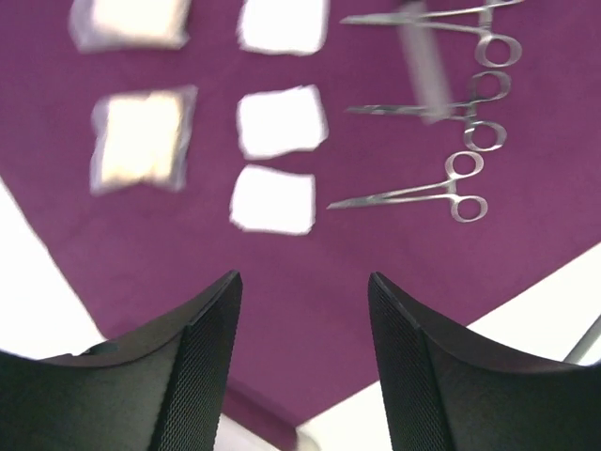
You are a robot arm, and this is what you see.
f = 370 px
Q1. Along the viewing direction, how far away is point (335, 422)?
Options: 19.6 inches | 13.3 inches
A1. 13.3 inches

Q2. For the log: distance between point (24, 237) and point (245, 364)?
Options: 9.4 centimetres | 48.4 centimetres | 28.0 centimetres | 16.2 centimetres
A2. 28.0 centimetres

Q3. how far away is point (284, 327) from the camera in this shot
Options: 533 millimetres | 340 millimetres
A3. 340 millimetres

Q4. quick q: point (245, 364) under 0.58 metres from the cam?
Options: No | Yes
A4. Yes

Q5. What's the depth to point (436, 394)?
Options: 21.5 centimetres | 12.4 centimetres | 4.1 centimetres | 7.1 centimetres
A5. 7.1 centimetres

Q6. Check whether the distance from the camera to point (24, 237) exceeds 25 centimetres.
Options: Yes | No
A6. Yes

